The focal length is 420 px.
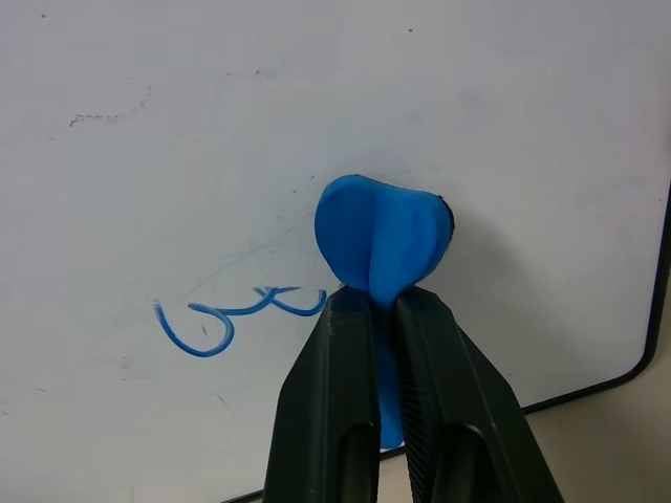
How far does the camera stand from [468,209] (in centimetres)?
10.6

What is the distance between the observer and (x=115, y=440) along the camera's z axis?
0.134 m

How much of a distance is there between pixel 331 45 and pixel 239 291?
66 millimetres

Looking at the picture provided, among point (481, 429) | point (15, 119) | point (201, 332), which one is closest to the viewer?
point (481, 429)

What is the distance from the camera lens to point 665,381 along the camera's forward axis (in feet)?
0.451

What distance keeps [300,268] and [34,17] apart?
0.255 feet

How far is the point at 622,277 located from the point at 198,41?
0.132 metres

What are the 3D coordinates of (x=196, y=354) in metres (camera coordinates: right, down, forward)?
(-0.040, 0.031, 0.123)

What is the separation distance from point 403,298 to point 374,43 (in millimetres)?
55

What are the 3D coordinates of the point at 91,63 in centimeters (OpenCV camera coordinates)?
(-5.0, -3.9, 8.5)

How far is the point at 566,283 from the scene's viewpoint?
4.75 inches

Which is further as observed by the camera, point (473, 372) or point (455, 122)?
point (455, 122)

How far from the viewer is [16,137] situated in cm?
8.9

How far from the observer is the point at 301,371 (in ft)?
0.229

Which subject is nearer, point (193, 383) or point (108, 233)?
point (108, 233)

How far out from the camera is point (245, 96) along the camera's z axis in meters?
0.091

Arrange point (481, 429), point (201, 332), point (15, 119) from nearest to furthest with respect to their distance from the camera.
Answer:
1. point (481, 429)
2. point (15, 119)
3. point (201, 332)

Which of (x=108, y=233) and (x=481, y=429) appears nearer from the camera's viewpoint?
(x=481, y=429)

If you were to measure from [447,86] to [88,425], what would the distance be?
0.143 metres

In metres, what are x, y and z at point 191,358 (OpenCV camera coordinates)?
(-0.041, 0.032, 0.123)

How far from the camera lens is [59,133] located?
0.090m

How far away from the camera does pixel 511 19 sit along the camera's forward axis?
90mm

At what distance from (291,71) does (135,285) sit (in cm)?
6.8
